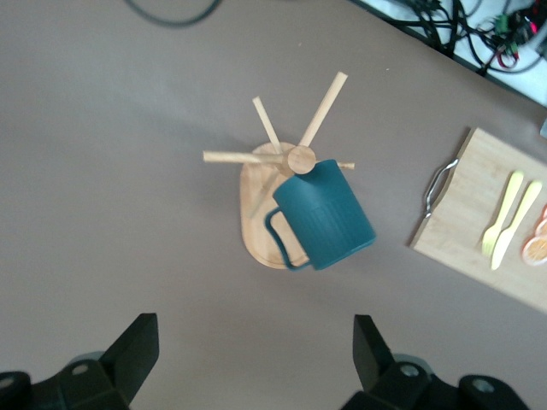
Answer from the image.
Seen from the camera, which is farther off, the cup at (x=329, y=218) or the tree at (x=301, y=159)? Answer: cup
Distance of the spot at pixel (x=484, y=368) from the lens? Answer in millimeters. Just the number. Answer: 653
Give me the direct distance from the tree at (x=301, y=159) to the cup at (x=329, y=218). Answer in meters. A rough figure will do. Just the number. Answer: 0.08
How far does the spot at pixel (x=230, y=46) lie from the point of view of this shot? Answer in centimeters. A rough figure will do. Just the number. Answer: 54
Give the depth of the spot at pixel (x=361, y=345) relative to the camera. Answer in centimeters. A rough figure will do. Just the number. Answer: 14
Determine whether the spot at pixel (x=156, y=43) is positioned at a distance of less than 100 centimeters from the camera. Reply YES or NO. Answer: YES.
